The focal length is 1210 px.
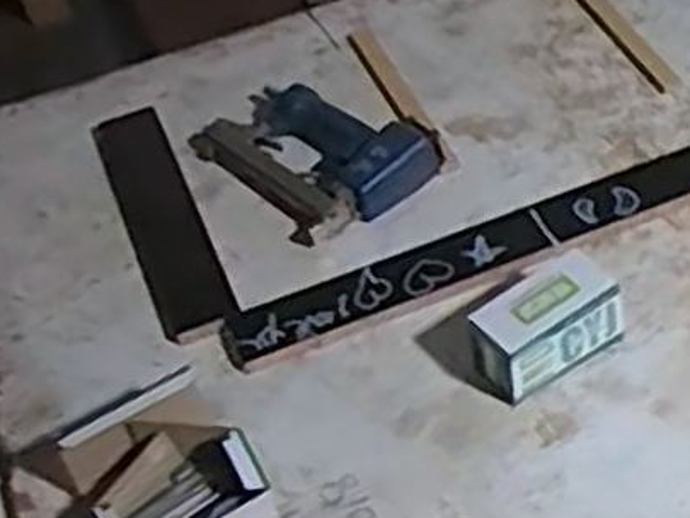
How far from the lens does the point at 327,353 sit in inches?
37.81

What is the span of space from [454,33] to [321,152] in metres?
0.214

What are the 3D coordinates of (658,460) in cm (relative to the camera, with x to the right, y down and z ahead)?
(22.7, 14.6, 85.7)

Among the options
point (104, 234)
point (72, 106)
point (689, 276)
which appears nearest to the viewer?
point (689, 276)

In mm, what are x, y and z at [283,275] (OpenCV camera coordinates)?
(-51, 14, 1029)

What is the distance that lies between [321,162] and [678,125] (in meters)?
0.330

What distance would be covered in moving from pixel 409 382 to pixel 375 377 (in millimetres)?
28

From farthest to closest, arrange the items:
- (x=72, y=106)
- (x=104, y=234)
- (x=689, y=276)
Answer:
(x=72, y=106), (x=104, y=234), (x=689, y=276)

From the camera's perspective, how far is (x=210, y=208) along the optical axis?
1100 millimetres

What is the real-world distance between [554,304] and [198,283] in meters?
0.307

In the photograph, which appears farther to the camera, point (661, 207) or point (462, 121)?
point (462, 121)

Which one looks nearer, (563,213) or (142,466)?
(142,466)

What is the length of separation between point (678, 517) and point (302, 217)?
1.376 ft

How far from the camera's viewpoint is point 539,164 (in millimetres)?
1086

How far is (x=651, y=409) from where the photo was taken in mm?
886

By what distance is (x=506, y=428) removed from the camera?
89.2 centimetres

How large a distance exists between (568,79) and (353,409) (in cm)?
43.5

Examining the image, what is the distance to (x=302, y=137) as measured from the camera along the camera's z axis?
1121 mm

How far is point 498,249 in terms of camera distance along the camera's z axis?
1.007 metres

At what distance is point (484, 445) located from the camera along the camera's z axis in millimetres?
886

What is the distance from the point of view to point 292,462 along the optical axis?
0.896 metres

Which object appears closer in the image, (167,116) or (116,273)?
(116,273)

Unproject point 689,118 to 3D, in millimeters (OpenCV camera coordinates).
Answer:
(317, -130, 1095)
